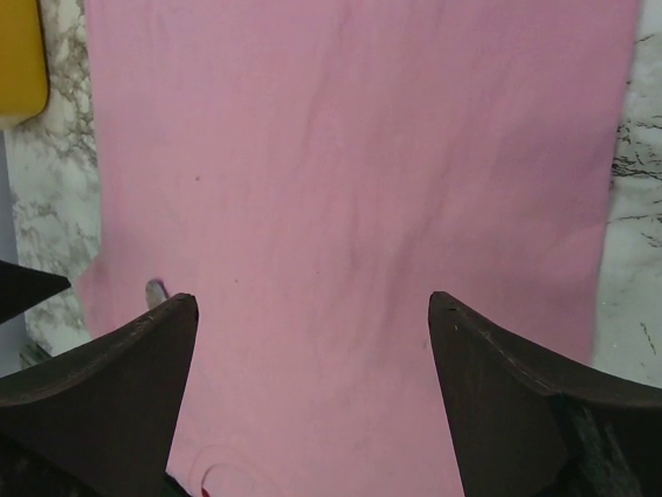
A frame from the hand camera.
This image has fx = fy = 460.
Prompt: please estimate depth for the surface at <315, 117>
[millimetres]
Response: 279mm or so.

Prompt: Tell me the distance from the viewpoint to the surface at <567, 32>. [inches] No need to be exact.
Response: About 7in.

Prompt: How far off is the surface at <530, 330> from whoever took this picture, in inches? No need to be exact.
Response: Around 8in.

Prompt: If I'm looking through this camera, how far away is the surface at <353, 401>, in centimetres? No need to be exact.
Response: Its depth is about 29cm.

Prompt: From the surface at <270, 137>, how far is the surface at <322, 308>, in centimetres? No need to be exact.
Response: About 12cm, straight-line.

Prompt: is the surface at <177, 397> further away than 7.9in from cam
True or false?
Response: False.

